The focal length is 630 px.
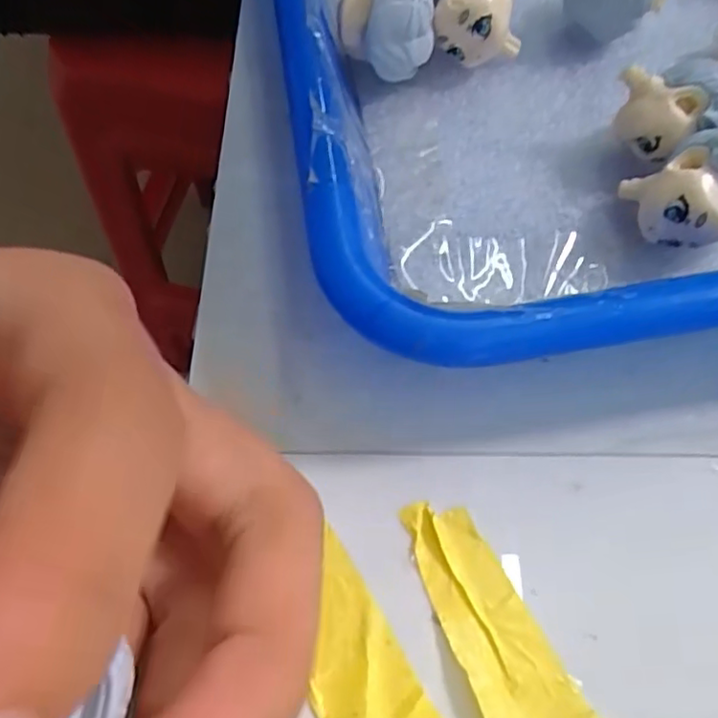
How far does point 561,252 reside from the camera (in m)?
0.150

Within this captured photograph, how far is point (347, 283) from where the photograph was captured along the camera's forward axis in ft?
0.406

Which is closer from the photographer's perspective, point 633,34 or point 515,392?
point 515,392

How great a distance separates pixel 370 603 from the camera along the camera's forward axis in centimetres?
12.3

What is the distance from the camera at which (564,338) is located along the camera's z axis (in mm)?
120

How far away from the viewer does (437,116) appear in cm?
16.8

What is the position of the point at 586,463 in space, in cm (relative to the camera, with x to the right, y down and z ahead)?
(5.0, 2.3, 13.6)

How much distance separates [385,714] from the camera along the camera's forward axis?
0.113 metres

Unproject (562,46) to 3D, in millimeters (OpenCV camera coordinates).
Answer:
(57, -88, 179)

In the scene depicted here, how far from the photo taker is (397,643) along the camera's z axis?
0.391 feet

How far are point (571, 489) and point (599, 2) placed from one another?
0.129 m

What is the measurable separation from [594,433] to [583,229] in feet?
0.164

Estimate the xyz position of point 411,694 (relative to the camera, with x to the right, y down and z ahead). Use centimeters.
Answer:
(1.0, 6.3, 11.4)

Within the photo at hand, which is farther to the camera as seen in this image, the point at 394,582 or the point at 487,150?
the point at 487,150

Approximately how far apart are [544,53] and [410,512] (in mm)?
133

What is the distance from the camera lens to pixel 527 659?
0.386ft

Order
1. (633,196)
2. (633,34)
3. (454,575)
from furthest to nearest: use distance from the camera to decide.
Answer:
1. (633,34)
2. (633,196)
3. (454,575)

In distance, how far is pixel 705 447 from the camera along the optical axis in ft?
0.451

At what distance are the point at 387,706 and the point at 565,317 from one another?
3.16 inches

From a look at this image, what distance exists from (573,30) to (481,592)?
152 mm

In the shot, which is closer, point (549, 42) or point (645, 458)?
point (645, 458)

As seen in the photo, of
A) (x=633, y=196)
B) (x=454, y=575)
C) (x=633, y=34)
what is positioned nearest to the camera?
(x=454, y=575)
